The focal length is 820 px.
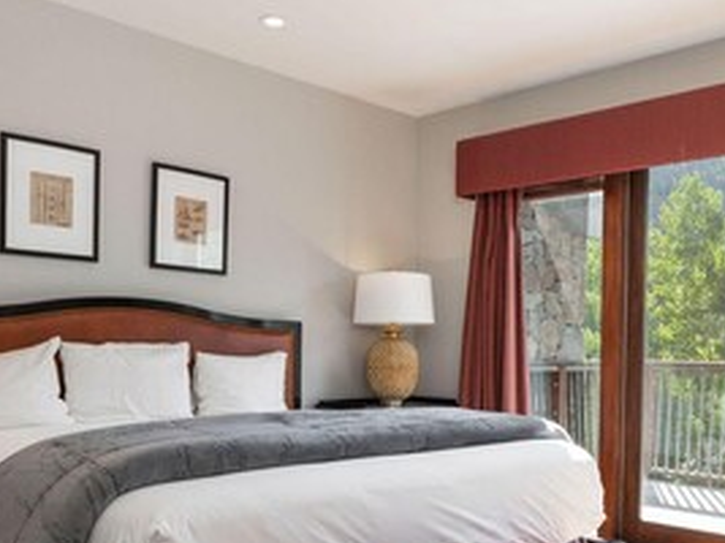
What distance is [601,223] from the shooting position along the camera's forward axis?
451 centimetres

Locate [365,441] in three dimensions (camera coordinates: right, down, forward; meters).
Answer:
(0.01, 0.54, 2.55)

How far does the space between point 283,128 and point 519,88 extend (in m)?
1.40

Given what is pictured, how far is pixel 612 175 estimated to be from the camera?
443 centimetres

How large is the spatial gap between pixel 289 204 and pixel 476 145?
1190 millimetres

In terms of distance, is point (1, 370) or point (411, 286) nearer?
point (1, 370)

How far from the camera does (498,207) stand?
5.00 metres

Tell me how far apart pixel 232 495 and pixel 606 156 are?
3065 mm

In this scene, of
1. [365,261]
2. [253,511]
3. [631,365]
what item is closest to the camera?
[253,511]

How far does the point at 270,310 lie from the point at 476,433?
216cm

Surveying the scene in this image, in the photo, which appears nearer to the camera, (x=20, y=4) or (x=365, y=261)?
(x=20, y=4)

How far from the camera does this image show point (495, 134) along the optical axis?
501cm

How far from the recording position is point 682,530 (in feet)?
13.2

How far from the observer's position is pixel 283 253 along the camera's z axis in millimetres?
4903

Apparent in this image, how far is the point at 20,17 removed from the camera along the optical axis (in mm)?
4038

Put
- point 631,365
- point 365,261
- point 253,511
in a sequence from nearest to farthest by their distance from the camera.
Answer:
point 253,511, point 631,365, point 365,261

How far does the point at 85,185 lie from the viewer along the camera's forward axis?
4.17 metres

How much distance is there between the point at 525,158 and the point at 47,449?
3.26 m

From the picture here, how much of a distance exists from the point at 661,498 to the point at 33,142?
11.7ft

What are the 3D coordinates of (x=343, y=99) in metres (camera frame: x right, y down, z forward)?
(-0.09, -1.03, 5.27)

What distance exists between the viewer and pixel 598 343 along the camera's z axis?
4.44 m

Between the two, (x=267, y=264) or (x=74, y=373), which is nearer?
(x=74, y=373)

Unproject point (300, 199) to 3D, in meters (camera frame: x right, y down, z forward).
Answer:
(-0.34, -0.40, 5.00)
